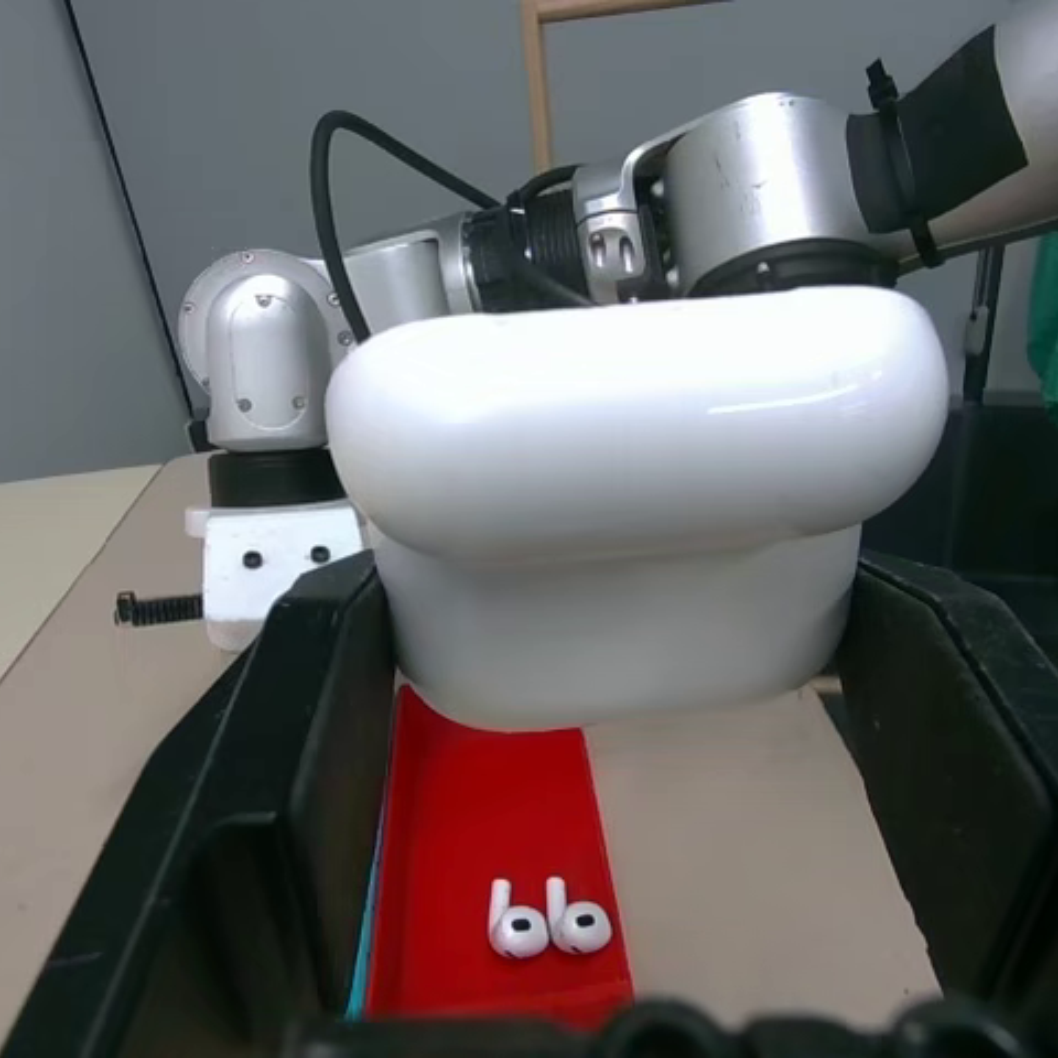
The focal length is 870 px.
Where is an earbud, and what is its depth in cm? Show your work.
Pixel: (580, 926)
Edge pixels: (547, 915), (607, 915)
Span in pixels = 607 - 547 = 60 px
Physical span ≈ 1.8 cm
Distance from the camera = focal length · physical span / span in pixels = 870 · 1.8 / 60 = 26.1 cm
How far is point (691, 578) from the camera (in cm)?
8.2
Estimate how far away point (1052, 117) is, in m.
0.232
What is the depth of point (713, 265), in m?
0.272
